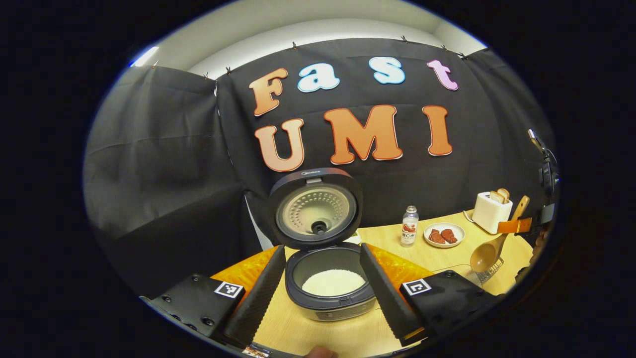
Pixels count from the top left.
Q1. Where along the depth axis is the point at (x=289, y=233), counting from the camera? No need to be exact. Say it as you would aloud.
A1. Forty centimetres

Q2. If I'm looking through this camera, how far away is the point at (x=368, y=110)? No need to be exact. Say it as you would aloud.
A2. Sixty-seven centimetres

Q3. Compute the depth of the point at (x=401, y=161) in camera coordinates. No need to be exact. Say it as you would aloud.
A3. Seventy centimetres

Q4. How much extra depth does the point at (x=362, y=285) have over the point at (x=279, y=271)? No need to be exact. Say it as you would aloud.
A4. Fourteen centimetres

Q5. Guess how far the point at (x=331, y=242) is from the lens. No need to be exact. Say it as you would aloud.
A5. Forty-four centimetres

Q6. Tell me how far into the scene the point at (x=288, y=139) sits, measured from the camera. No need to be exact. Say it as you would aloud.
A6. Eighty-three centimetres

